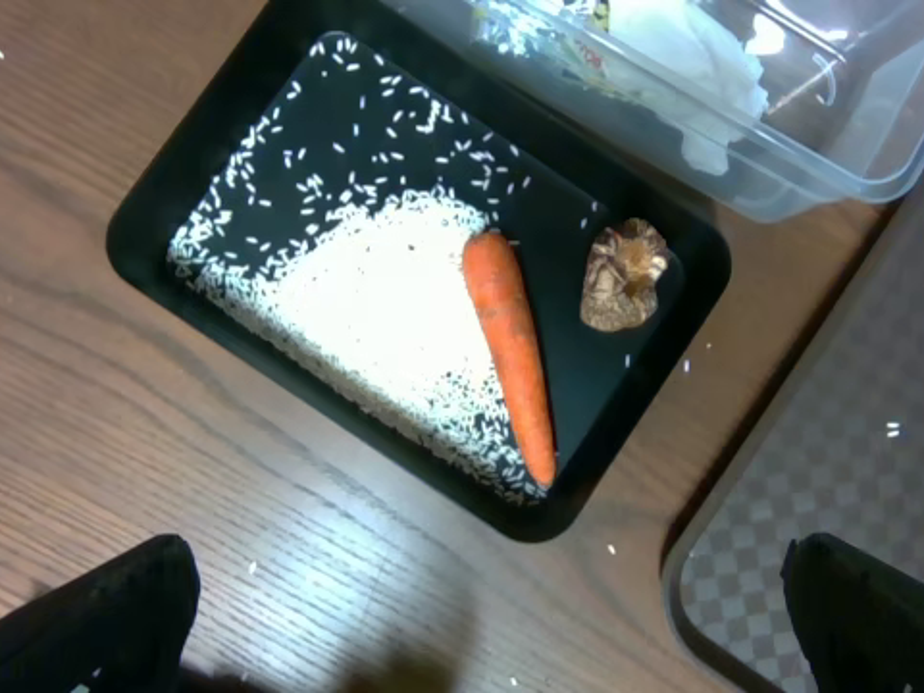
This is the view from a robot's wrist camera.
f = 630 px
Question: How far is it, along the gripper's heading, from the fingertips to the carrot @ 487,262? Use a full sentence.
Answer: The along-axis distance from the fingertips to the carrot @ 487,262 works out to 0.241 m.

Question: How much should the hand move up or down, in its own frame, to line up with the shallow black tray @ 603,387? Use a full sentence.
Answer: In the gripper's frame, the vertical correction needed to align with the shallow black tray @ 603,387 is 0.100 m down.

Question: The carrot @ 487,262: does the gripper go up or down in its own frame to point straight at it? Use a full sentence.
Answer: For pointing at the carrot @ 487,262, the required vertical shift in the gripper's own frame is down.

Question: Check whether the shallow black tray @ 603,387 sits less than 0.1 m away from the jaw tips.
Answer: No.

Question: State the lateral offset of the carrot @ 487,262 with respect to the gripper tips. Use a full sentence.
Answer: The arm's lateral step to align the jaws with the carrot @ 487,262 is 0.004 m left.

